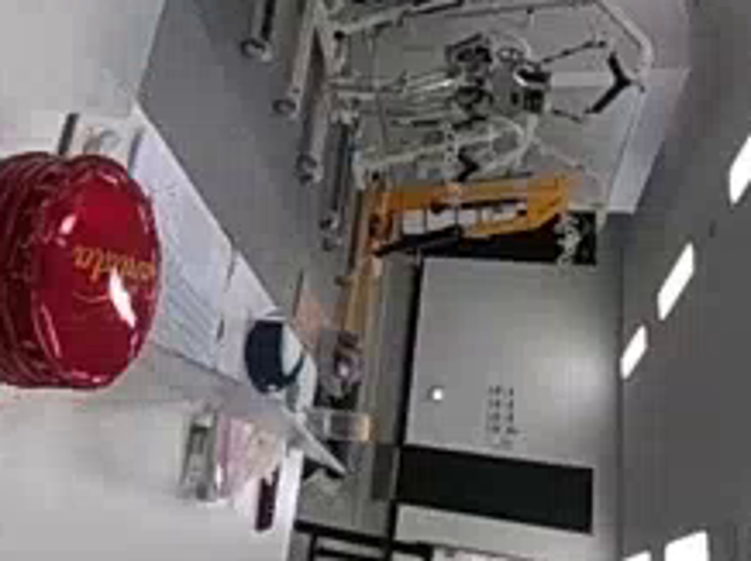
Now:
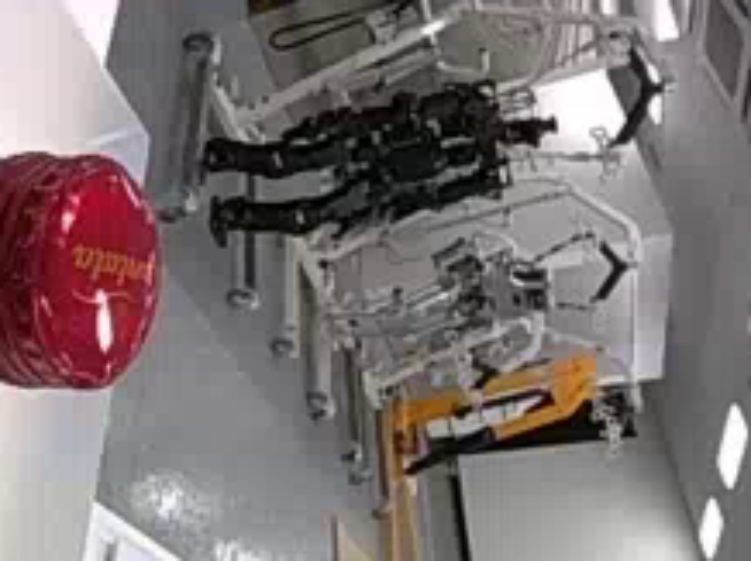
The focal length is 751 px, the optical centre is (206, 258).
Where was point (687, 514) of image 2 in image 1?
[618, 332]
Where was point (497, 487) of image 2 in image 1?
[453, 288]
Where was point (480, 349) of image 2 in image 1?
[470, 149]
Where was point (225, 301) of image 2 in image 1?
[239, 49]
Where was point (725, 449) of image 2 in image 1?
[669, 282]
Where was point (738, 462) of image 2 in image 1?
[676, 298]
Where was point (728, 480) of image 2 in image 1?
[662, 312]
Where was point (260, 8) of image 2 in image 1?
out of view
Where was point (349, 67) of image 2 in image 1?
out of view
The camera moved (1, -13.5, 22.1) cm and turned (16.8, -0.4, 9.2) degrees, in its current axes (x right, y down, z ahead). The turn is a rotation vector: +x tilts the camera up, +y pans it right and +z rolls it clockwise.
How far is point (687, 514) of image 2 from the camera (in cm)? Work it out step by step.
In image 1: (618, 332)
Lens distortion: small
Corrected for the turn = (618, 332) rotated by (-16.8, 0.4, -9.2) degrees = (676, 493)
Disparity in y = 493 - 514 = -21 px
Pixels from centre = 493 - 258 = 235 px
Depth = (focal length * move down - pixels from centre * move ahead) / disparity = (751 * (-13.5) - 235 * 22.1) / (-21) = (-10138.5 - 5193.5) / (-21) = -15332 / (-21) = 730.1 cm
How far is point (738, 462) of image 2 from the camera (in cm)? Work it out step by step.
In image 1: (676, 298)
Lens distortion: too large to triangulate
Depth by eye ~ 592.4 cm
